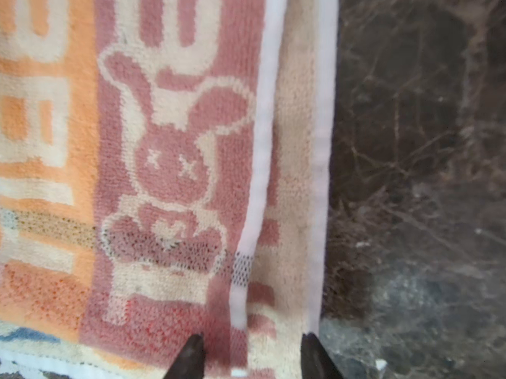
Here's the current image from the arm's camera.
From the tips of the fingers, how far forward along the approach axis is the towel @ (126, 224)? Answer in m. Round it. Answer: Looks like 0.03 metres.
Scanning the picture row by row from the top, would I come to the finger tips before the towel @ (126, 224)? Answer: No.
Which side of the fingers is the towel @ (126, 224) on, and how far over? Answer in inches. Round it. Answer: My estimate is 2 inches left.
